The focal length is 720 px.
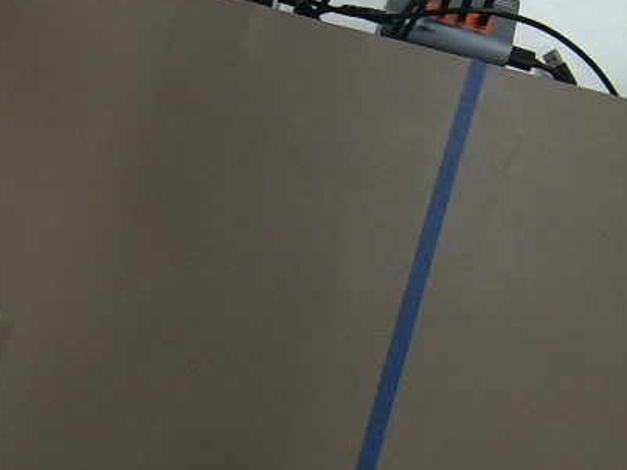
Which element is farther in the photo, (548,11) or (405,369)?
(548,11)

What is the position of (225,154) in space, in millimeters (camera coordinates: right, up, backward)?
(-51, 47, -415)

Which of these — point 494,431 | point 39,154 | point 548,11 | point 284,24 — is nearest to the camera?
point 494,431

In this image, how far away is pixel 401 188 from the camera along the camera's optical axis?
0.413 metres

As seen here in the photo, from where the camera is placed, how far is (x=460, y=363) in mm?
387

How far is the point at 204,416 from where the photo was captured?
0.375 metres

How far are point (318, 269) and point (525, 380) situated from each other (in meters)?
0.126

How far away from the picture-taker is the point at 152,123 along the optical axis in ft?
1.373

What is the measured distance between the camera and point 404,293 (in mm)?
396

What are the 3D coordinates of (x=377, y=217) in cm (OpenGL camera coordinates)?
(3.6, 1.0, -40.8)

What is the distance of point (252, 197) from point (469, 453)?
0.182 meters

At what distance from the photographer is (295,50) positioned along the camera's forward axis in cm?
43.4

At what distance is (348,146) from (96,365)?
0.614ft

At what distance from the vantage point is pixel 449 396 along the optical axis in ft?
1.253

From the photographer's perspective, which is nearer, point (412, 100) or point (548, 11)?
point (412, 100)

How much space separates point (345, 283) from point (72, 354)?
154 millimetres

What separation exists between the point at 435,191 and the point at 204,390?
0.171 metres

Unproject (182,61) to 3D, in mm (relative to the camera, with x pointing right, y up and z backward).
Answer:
(-78, 104, -429)

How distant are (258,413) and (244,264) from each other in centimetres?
8.2

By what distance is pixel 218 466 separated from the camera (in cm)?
36.8

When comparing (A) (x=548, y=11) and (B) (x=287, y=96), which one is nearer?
(B) (x=287, y=96)

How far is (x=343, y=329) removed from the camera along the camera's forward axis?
39.0 cm

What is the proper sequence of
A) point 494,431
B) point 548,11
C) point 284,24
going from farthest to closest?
point 548,11
point 284,24
point 494,431
